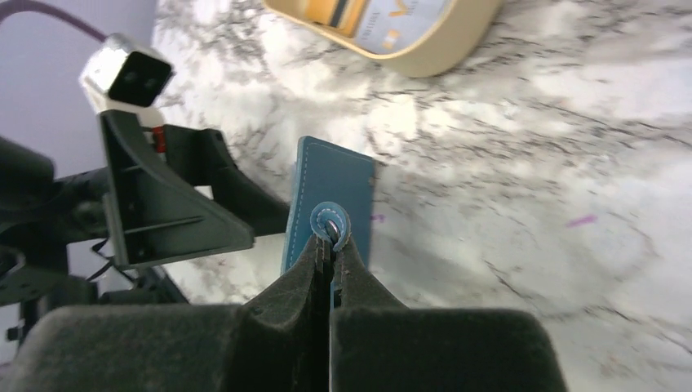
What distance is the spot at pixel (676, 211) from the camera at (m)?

0.135

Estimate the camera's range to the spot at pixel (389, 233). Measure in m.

0.228

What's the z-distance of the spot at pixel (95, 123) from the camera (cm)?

60.5

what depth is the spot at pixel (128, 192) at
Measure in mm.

223

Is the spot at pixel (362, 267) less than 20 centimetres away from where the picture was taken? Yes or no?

yes

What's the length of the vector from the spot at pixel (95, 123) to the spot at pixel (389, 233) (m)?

0.617

